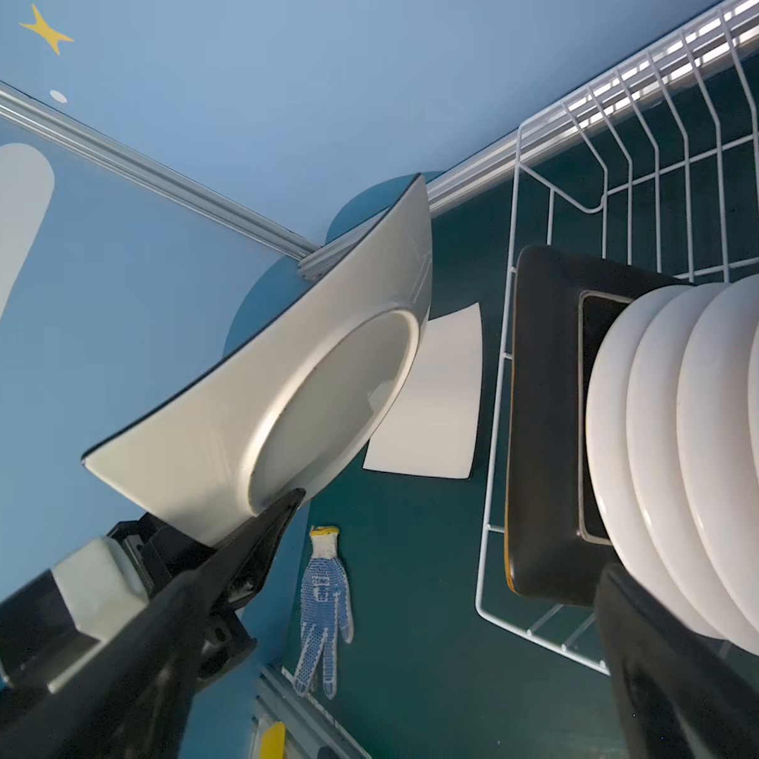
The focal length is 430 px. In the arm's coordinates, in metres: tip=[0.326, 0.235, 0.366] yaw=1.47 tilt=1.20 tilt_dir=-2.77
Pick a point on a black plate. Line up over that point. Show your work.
Black plate: at (571, 291)
Spot straight below the gripper: (696, 593)
Offset right in the image ≈ -0.007 m
Offset up in the image ≈ 0.156 m
Image right, in the arm's axes = (cos(yaw), sin(yaw)) = (cos(1.47), sin(1.47)) = (0.101, 0.995)
Image up, in the arm's axes = (-sin(yaw), cos(yaw)) = (-0.995, 0.101)
Move = offset right × image right + offset up × image up = -0.007 × (0.101, 0.995) + 0.156 × (-0.995, 0.101) = (-0.156, 0.009) m
Goal = tip + move = (0.326, 0.235) + (-0.156, 0.009) = (0.170, 0.244) m
Distance to move = √((-0.156)² + 0.009²) = 0.156 m
Lined up already (within 0.02 m)? 0.156 ≥ 0.02, so no
